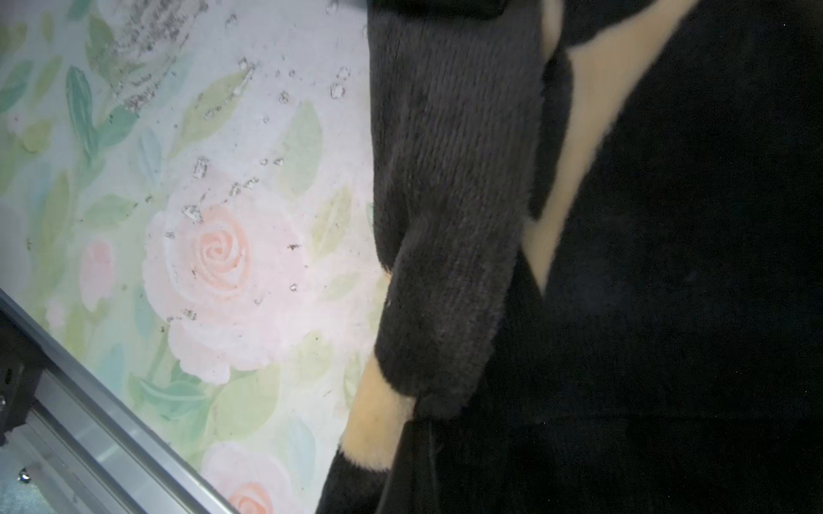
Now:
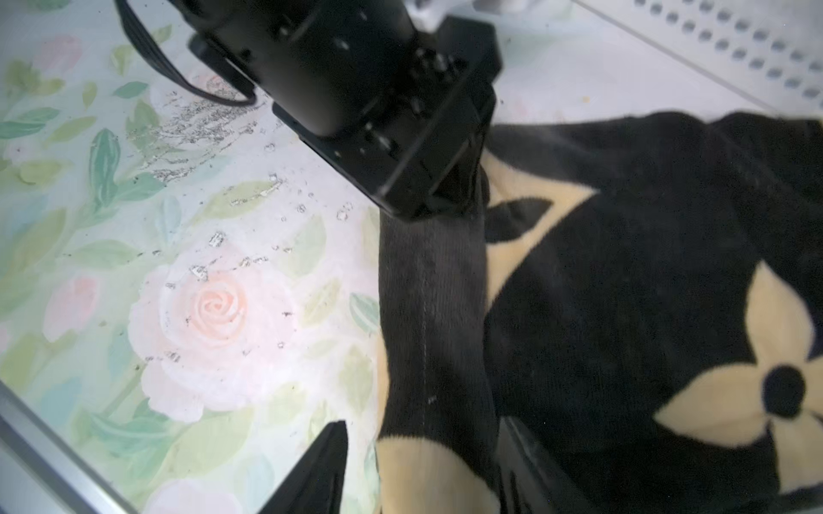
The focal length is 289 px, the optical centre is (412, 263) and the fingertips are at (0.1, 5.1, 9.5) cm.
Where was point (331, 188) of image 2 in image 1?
[317, 53]
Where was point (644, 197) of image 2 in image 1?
out of view
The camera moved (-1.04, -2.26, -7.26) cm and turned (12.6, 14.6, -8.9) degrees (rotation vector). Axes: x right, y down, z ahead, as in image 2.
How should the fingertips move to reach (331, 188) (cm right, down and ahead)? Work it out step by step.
Match in image 1: (317, 53)
Lens distortion: small
With the camera's turn undone = (317, 53) rotated by (-12.6, -14.6, 8.9) degrees = (276, 106)
Parallax in y = 106 − 188 = -82 px
Pixels from centre = 106 − 263 = -157 px
Depth = (focal length × move down − pixels from centre × move ahead) / parallax = (289 × (-2.26) − (-157) × (-7.26)) / (-82) = (-653.14 − 1139.82) / (-82) = -1792.96 / (-82) = 21.9 cm
Right of the camera ≈ -6.1 cm
Down from the camera ≈ -5.3 cm
From the fingertips = (right, down, depth) − fingertips = (-6.1, -5.3, 21.9) − (0.1, 5.1, 9.5) = (-6.2, -10.4, 12.4) cm
Between the fingers? no
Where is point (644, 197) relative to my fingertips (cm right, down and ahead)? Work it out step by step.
Match in image 1: out of view, so can't triangulate
Depth by eye ≈ 18.2 cm
Right of the camera ≈ 14.6 cm
Down from the camera ≈ -3.9 cm
From the fingertips = (right, down, depth) − fingertips = (14.6, -3.9, 18.2) − (0.1, 5.1, 9.5) = (14.5, -9.0, 8.7) cm
Between the fingers? no
